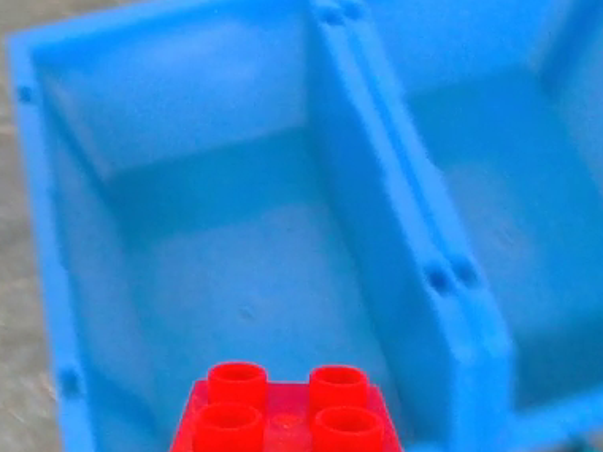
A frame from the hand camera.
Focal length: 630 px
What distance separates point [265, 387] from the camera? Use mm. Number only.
91
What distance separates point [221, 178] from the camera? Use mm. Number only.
381
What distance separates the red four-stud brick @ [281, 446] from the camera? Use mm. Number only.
79
